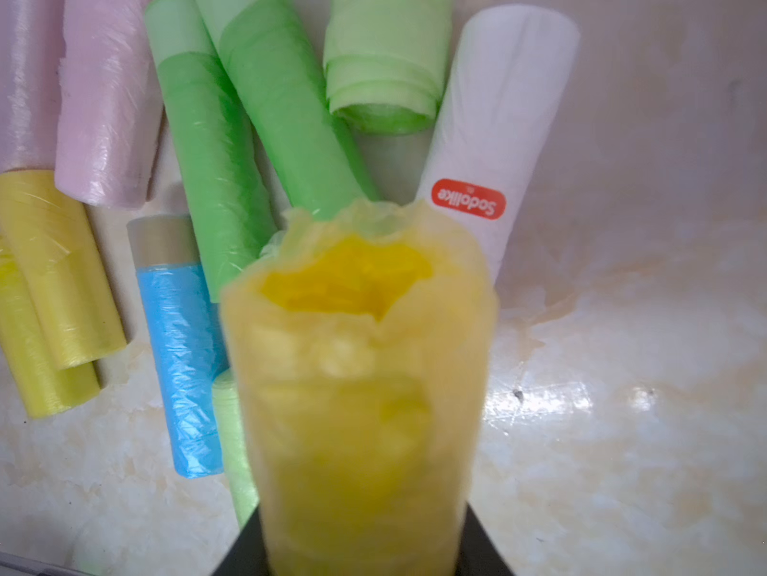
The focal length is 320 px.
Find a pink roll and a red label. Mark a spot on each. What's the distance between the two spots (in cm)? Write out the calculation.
Pink roll: at (111, 94), depth ≈ 17.6 cm
Red label: at (463, 197), depth ≈ 12.3 cm
Difference across the image ≈ 18.6 cm
Depth difference = 17.6 - 12.3 = 5.3 cm
Distance = sqrt(difference across the image^2 + depth difference^2) = sqrt(18.6^2 + 5.3^2) = 19.3 cm
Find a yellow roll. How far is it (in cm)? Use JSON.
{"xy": [41, 221], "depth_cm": 21.7}
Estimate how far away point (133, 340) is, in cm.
26.0
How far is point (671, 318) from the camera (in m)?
0.140
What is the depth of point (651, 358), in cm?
14.5
